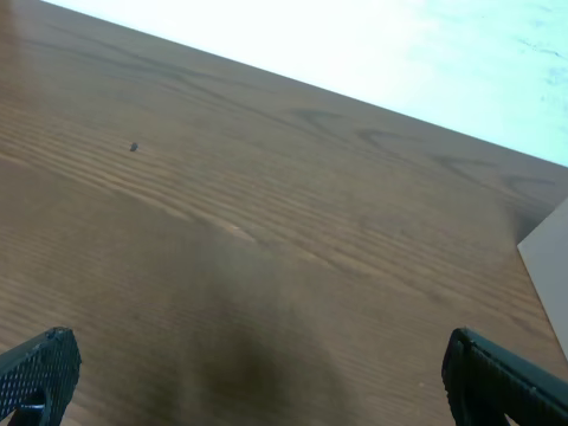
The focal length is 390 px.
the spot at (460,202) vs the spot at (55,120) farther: The spot at (460,202).
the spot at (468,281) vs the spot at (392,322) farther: The spot at (468,281).
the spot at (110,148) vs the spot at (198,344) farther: The spot at (110,148).
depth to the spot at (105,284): 27.6 cm.
